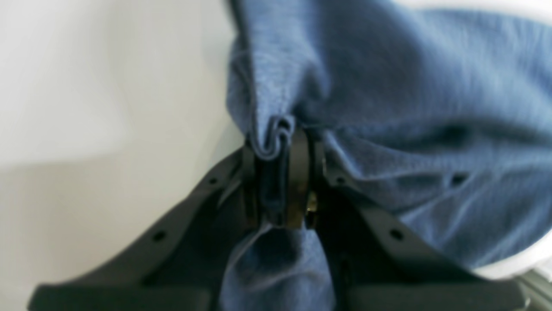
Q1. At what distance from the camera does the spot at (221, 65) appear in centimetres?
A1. 11.2cm

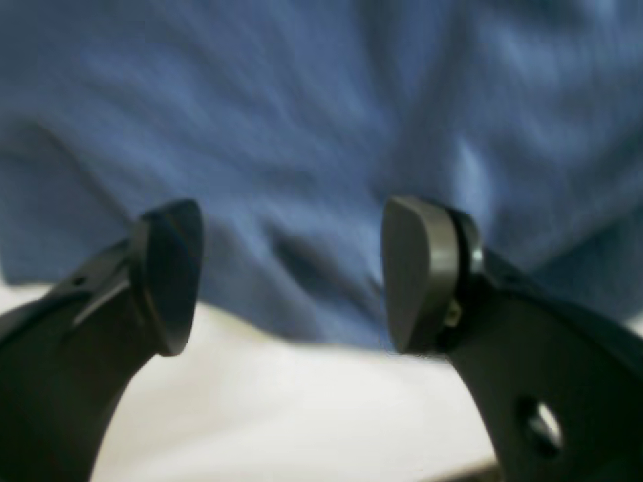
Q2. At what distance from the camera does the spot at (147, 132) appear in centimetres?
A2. 20.2cm

